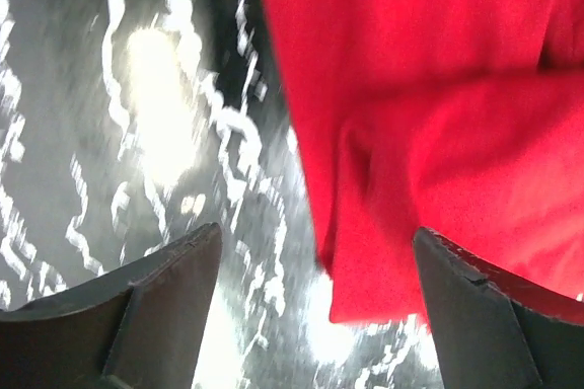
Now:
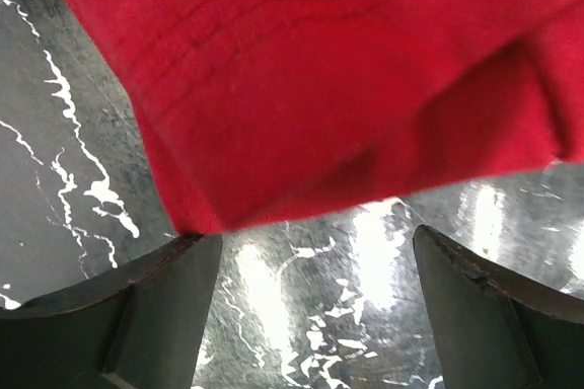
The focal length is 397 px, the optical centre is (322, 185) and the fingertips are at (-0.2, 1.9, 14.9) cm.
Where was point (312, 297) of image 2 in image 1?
[368, 355]
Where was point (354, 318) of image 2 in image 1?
[388, 372]
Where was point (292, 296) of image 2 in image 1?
[355, 354]
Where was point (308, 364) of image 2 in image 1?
out of view
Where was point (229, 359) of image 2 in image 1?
out of view
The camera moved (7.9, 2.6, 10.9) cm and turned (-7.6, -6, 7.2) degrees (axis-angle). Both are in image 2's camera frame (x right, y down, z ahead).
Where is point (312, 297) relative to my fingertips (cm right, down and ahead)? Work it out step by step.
Match in image 1: (368, 355)
Lens distortion: small
With the camera's turn undone = (368, 355) rotated by (7.6, 6, -7.2) degrees = (425, 289)
Parallax in x = 425 - 312 = 113 px
Pixels from centre = 425 - 322 = 103 px
Depth = (focal length * move right - pixels from centre * move ahead) / parallax = (397 * 7.9 - 103 * 10.9) / 113 = (3136.3 - 1122.7) / 113 = 2013.6 / 113 = 17.8 cm
Right of the camera = (x - centre x) * depth / focal length = (312 - 322) * 17.8 / 397 = -0.4 cm
Down from the camera = (y - centre y) * depth / focal length = (297 - 185) * 17.8 / 397 = 5.0 cm
From the fingertips = (right, down, depth) - fingertips = (-0.4, 5.0, 17.8) - (-0.2, 1.9, 14.9) = (-0.2, 3.1, 2.9) cm
Between the fingers? no
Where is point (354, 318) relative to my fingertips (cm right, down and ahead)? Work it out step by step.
Match in image 1: (388, 372)
Lens distortion: small
With the camera's turn undone = (388, 372) rotated by (7.6, 6, -7.2) degrees = (446, 303)
Parallax in x = 446 - 354 = 92 px
Pixels from centre = 446 - 322 = 124 px
Depth = (focal length * move right - pixels from centre * move ahead) / parallax = (397 * 7.9 - 124 * 10.9) / 92 = (3136.3 - 1351.6) / 92 = 1784.7 / 92 = 19.4 cm
Right of the camera = (x - centre x) * depth / focal length = (354 - 322) * 19.4 / 397 = 1.6 cm
Down from the camera = (y - centre y) * depth / focal length = (318 - 185) * 19.4 / 397 = 6.5 cm
From the fingertips = (right, down, depth) - fingertips = (1.6, 6.5, 19.4) - (-0.2, 1.9, 14.9) = (1.8, 4.6, 4.5) cm
Between the fingers? no
